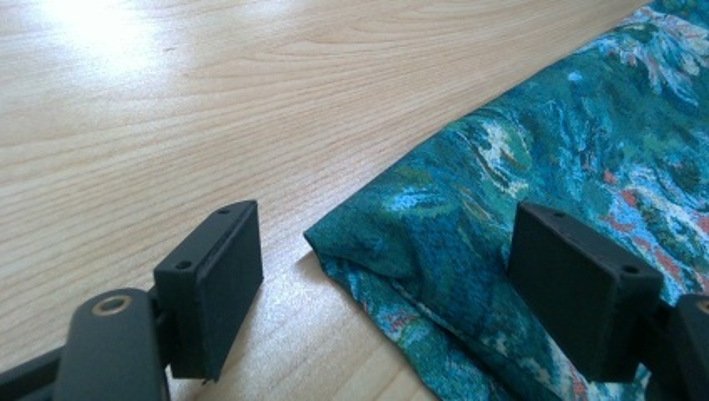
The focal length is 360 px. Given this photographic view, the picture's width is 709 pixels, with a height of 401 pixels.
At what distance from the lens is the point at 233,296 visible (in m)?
0.074

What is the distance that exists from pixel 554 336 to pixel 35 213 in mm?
137

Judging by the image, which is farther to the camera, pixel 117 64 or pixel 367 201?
pixel 117 64

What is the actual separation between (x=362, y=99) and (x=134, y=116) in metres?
0.089

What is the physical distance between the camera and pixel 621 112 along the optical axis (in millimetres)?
176

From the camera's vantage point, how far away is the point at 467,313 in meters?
0.101

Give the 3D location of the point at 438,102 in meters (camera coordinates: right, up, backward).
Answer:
(0.041, 0.046, -0.172)

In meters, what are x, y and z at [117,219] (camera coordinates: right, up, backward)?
(-0.068, -0.006, -0.105)

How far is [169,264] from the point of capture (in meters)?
0.063

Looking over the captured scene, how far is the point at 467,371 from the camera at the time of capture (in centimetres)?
9.9

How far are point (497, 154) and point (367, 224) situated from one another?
0.064 meters

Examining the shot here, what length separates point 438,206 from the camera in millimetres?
107

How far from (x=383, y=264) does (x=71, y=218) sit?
3.56 inches

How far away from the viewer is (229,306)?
0.072 meters

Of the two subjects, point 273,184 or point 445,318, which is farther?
point 273,184

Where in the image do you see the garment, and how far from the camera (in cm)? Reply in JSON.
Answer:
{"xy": [535, 191], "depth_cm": 13.0}

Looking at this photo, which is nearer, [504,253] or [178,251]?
[178,251]

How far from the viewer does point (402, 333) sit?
102mm
